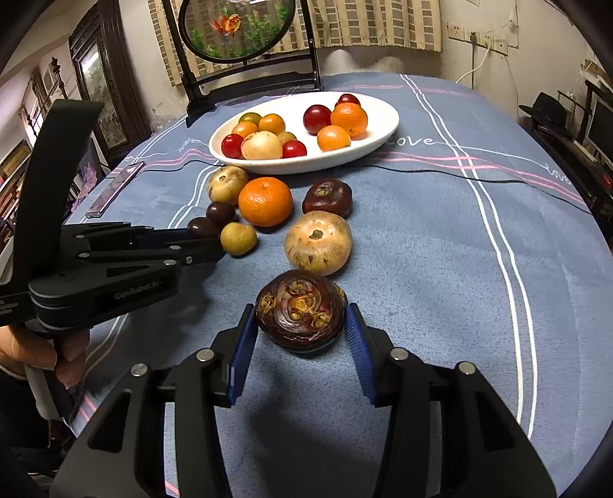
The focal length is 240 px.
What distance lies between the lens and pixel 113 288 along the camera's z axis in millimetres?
76

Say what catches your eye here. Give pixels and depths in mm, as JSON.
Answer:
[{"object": "tan fruit", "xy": [318, 242], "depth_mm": 142}, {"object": "dark brown fruit", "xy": [301, 315], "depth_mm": 107}]

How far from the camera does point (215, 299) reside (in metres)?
0.16

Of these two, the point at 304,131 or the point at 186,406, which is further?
the point at 304,131

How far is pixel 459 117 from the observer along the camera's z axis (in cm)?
27.9

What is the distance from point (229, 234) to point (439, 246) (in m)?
0.15

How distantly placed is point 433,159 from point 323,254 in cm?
18.3

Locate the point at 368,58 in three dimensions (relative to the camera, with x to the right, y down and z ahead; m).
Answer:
(0.306, -0.900, 0.802)

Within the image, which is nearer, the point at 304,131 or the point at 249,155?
the point at 249,155

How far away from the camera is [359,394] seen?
104mm

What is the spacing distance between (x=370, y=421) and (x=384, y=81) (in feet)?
2.08

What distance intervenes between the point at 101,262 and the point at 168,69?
1.49m

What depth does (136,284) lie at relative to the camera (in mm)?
87

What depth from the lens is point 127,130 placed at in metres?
1.09

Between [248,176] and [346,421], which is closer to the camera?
[346,421]

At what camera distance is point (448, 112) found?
29.0 centimetres

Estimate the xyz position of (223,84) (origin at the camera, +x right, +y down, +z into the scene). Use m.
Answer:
(-0.453, -0.937, 1.039)

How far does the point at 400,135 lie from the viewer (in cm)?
25.8
